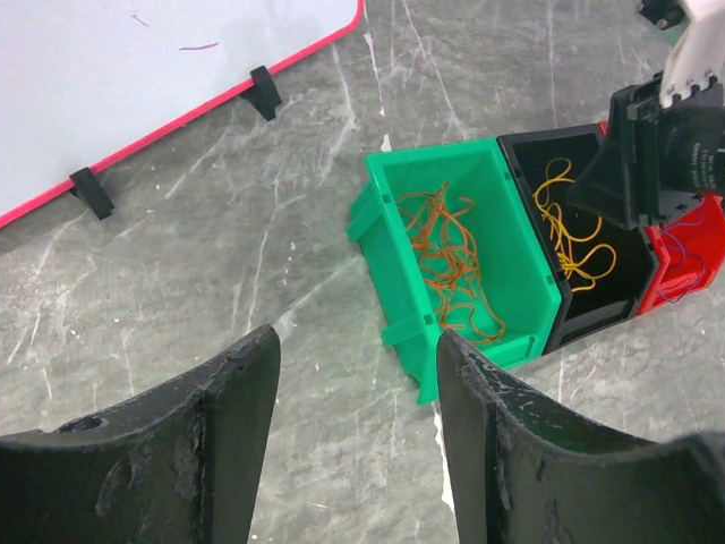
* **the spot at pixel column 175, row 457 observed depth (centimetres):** 7.2
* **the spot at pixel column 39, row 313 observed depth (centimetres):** 32.4
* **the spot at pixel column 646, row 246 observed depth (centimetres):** 42.1
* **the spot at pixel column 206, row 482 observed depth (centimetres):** 8.6
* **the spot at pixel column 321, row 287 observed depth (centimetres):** 39.2
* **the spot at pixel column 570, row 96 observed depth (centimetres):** 55.9
